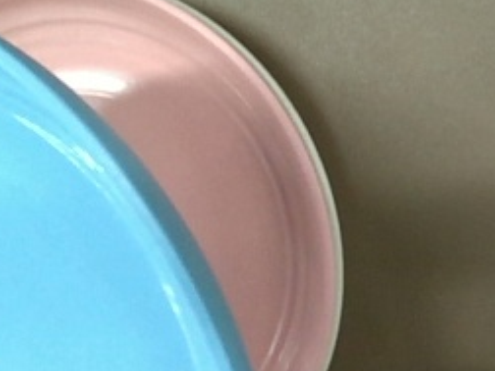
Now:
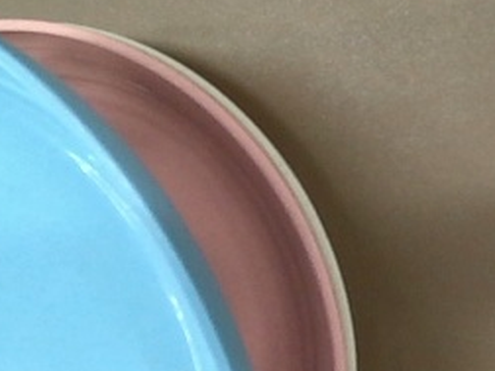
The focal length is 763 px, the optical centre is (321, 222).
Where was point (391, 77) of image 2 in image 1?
[377, 30]
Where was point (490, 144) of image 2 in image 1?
[458, 89]
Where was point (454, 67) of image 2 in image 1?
[430, 23]
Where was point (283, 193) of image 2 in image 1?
[286, 124]
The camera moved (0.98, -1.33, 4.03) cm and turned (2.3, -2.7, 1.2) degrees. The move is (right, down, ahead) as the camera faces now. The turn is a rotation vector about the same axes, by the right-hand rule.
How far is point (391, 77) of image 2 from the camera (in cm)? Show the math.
Match in image 1: (377, 30)
Lens distortion: small
Corrected for the turn = (377, 30) rotated by (-2.3, 2.7, -1.2) degrees = (409, 60)
Disparity in x = 409 − 391 = 18 px
Pixels from centre = 409 − 321 = 88 px
Depth = (focal length × move right − pixels from centre × move ahead) ÷ disparity = (763 × 0.98 − 88 × 4.03) ÷ 18 = (747.74 − 354.64) ÷ 18 = 393.1 ÷ 18 = 21.8 cm
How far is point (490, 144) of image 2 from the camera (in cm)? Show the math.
Match in image 1: (458, 89)
Lens distortion: small
Corrected for the turn = (458, 89) rotated by (-2.3, 2.7, -1.2) degrees = (492, 116)
Disparity in y = 116 − 144 = -28 px
Pixels from centre = 116 − 222 = -106 px
Depth = (focal length × move down − pixels from centre × move ahead) ÷ disparity = (763 × (-1.33) − (-106) × 4.03) ÷ (-28) = (-1014.79 − (-427.18)) ÷ (-28) = -587.61 ÷ (-28) = 21.0 cm
